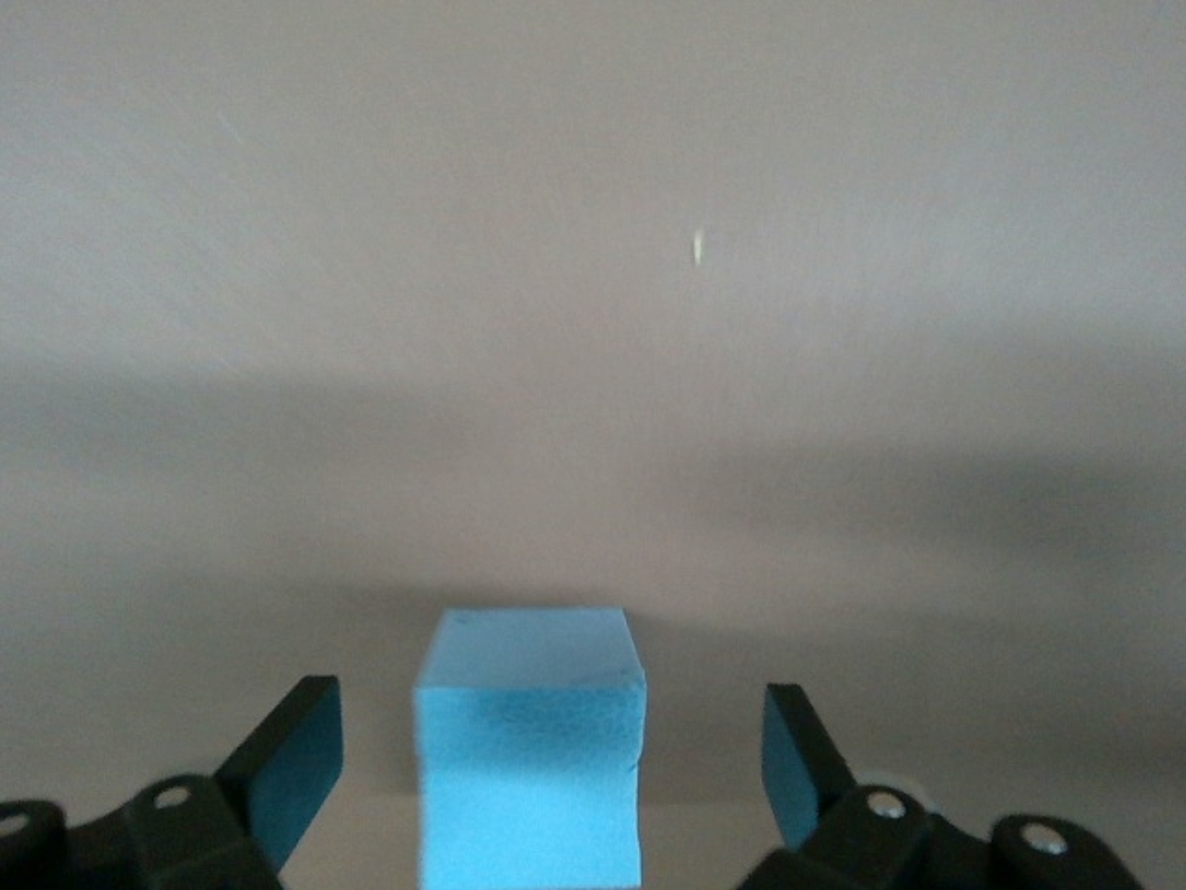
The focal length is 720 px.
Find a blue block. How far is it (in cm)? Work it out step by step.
Pixel: (530, 761)
Edges: (417, 749), (642, 749)
Size in the image = 642 − 417 = 225 px
Actual size ≈ 5.7 cm
Distance = focal length × actual size / size in the image = 720 × 5.7 / 225 = 18.2 cm
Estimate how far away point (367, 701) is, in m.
0.236
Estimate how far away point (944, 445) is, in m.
0.236
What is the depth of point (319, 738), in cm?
13.9
